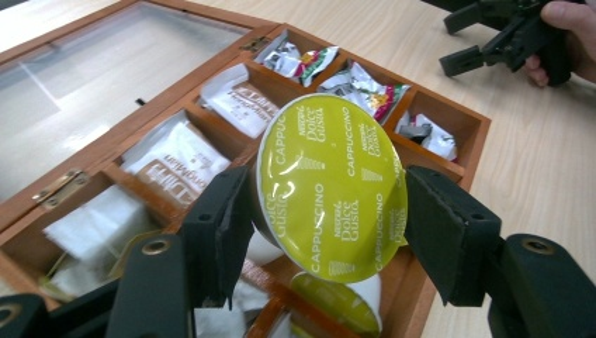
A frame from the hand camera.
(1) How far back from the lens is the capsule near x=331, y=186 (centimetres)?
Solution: 9.2 cm
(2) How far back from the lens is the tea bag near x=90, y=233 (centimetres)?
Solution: 15.6 cm
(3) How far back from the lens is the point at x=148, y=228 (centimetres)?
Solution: 17.1 cm
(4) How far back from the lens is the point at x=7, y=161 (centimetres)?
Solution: 21.7 cm
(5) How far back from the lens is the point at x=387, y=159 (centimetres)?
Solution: 10.0 cm
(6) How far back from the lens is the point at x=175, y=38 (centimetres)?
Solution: 32.0 cm
